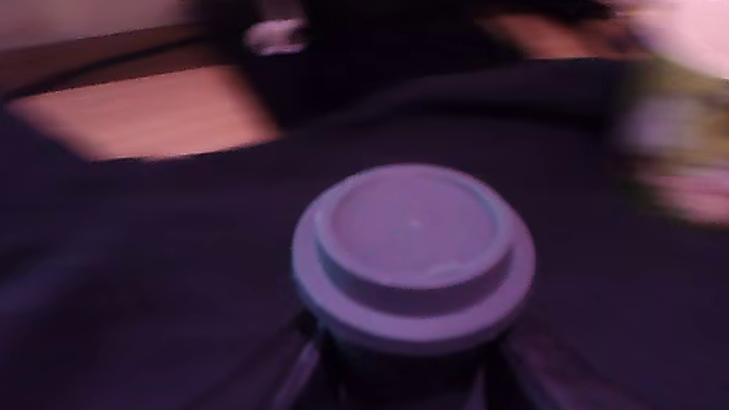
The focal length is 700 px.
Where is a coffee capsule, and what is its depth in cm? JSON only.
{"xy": [415, 254], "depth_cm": 9.5}
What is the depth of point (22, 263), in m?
0.25
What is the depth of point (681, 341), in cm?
25.6
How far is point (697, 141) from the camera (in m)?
0.29
